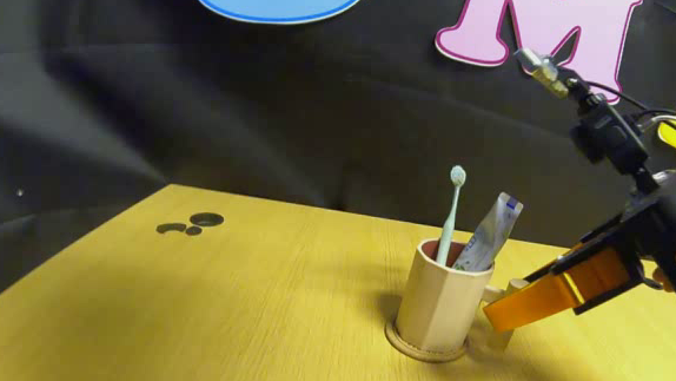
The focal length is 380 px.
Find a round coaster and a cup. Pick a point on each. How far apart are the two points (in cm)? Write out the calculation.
Round coaster: at (419, 354), depth ≈ 35.1 cm
Cup: at (441, 297), depth ≈ 33.1 cm
Difference across the image ≈ 7.1 cm
Depth difference = 35.1 - 33.1 = 2.0 cm
Distance = √(difference across the image² + depth difference²) = √(7.1² + 2.0²) = 7.4 cm
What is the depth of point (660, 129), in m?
0.572
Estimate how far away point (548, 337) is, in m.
0.413
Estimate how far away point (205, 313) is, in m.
0.348
